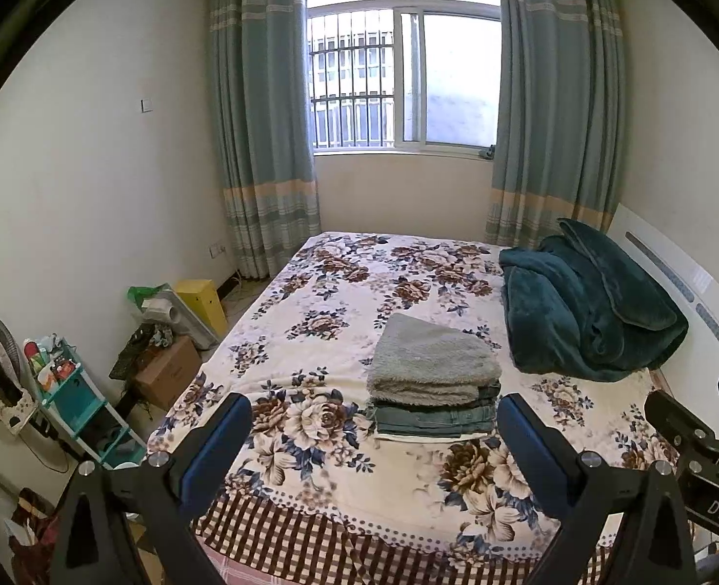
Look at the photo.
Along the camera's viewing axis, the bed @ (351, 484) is 0.57 meters out.
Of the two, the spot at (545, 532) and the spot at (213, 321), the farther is the spot at (213, 321).
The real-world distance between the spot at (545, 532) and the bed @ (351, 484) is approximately 0.47 meters.
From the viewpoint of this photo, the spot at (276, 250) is 2.08 meters away.
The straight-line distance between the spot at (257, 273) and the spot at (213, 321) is 0.65 meters.
